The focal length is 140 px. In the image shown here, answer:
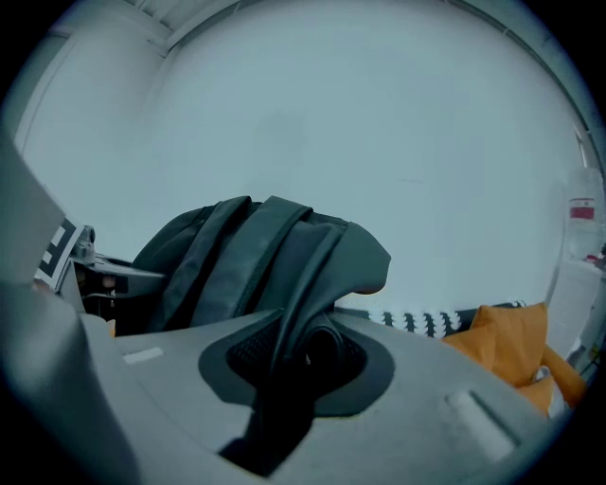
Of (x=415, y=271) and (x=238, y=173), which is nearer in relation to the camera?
(x=415, y=271)

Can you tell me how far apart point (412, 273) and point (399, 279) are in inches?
1.65

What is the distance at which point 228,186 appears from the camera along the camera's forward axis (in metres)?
0.424

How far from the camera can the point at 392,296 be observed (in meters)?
0.356

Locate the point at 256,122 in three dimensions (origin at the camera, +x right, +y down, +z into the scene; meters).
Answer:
(-0.150, -0.381, 0.371)

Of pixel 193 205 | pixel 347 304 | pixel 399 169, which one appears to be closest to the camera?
pixel 399 169

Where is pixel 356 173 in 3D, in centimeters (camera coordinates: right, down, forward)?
(13.6, -17.1, 33.1)

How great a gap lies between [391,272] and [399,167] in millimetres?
278

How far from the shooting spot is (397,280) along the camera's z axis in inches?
13.64

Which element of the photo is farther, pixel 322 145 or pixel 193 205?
pixel 193 205

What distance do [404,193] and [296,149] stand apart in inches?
12.21

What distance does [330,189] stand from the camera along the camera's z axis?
0.354 metres

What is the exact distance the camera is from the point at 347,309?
0.391 meters

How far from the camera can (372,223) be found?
341 millimetres

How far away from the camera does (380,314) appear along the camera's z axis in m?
0.366

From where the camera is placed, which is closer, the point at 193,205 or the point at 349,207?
the point at 349,207

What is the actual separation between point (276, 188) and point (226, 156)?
23.0 cm

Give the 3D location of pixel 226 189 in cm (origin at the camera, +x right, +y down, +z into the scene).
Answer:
(-25.2, -17.0, 42.8)

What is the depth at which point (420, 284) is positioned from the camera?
1.083 ft

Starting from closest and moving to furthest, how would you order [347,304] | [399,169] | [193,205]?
[399,169]
[347,304]
[193,205]

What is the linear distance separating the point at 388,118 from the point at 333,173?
229mm

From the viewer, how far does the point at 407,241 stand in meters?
0.325

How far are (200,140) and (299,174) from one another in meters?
0.469
